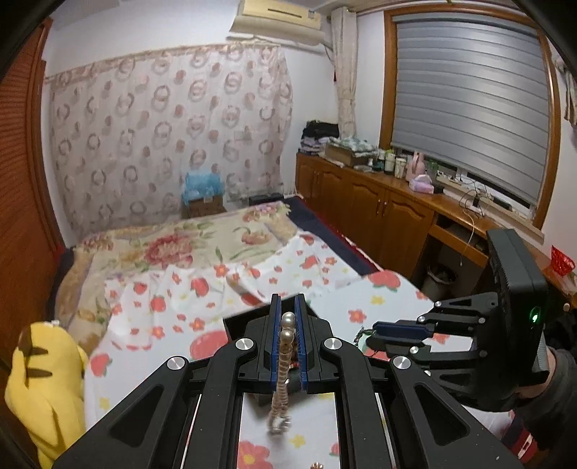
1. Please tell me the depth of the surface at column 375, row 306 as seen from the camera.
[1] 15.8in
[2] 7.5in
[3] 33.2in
1
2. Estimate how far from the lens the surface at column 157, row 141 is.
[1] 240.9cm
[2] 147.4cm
2
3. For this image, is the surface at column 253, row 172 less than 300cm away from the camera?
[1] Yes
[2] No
1
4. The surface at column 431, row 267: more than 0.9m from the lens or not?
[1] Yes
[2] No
1
